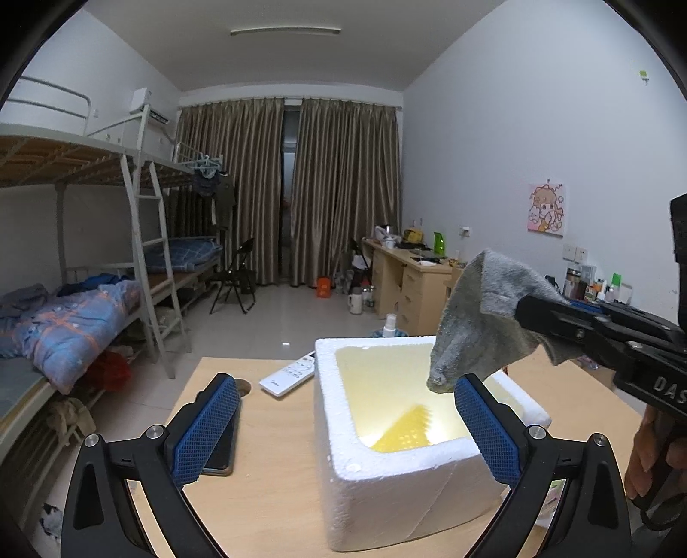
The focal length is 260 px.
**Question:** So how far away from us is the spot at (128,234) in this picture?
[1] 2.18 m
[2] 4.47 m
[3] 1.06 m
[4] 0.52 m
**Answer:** [1] 2.18 m

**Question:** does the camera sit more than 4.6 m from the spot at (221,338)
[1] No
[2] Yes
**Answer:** [1] No

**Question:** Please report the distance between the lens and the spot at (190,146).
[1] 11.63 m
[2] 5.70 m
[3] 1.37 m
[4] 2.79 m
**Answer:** [4] 2.79 m

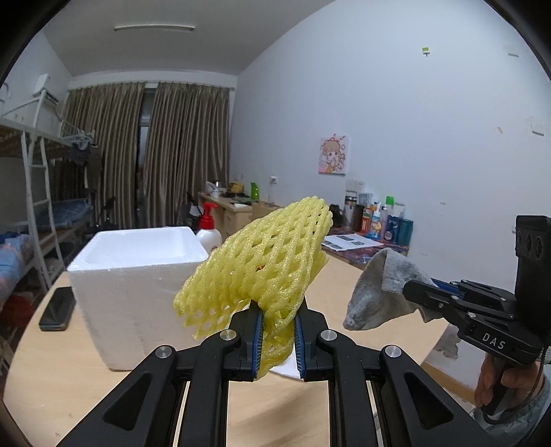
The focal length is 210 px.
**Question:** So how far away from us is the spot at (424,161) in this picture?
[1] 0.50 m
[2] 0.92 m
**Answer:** [2] 0.92 m

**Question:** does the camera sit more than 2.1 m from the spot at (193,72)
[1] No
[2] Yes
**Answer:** [2] Yes

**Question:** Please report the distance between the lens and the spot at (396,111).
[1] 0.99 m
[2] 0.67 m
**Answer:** [1] 0.99 m

